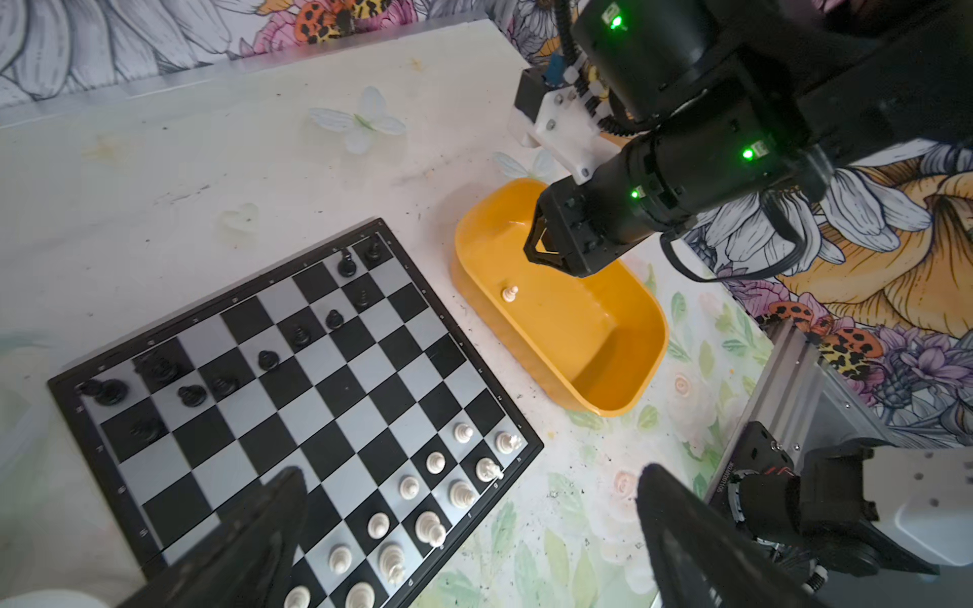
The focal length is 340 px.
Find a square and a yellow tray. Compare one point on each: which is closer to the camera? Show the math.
Square: at (383, 457), depth ≈ 29.4 cm
Yellow tray: at (583, 330), depth ≈ 42.3 cm
Compare the depths: 29.4 < 42.3
Answer: square
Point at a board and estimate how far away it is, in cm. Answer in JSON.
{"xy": [370, 389], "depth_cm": 31.1}
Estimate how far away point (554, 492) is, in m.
0.344
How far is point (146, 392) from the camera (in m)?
0.262
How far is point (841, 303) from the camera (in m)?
0.509
